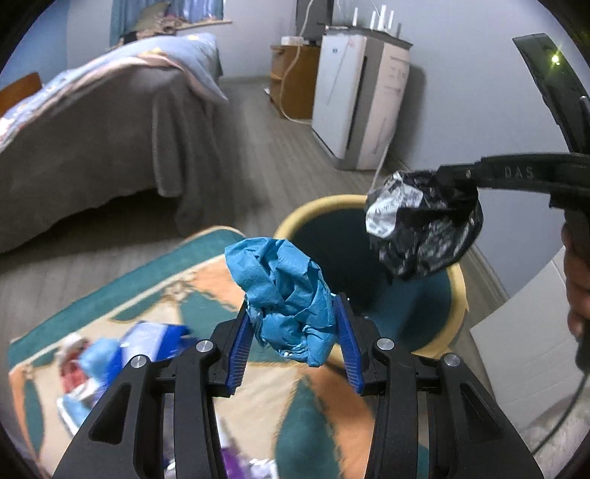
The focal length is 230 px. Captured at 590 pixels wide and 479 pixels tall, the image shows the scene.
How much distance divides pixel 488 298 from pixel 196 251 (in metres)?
0.785

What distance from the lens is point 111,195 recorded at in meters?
0.480

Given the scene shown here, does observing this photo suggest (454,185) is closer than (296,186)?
Yes

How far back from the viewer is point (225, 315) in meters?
0.232

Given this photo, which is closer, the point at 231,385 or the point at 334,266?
the point at 231,385

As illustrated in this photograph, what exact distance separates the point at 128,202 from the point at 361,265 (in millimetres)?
803

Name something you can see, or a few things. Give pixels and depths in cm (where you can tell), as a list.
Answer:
- bed (91, 140)
- white appliance (357, 99): 69.1 cm
- bin (459, 297): 22.8 cm
- crumpled blue paper wad (286, 301): 10.6 cm

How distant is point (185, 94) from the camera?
42.0 centimetres

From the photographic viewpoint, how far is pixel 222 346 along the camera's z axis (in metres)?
0.075

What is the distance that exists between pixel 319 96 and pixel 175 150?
757 millimetres

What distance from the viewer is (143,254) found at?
55.1 cm

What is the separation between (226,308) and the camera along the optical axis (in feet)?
0.778

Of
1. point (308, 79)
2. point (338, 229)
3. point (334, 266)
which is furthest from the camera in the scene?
point (308, 79)

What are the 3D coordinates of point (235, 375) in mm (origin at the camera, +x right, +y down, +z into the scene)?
(-21, 47, 68)

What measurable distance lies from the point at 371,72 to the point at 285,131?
633mm

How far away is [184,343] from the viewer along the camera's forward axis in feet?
0.563

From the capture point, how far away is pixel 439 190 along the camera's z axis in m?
0.158

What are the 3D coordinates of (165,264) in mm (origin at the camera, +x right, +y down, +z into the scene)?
(-163, 30, 258)
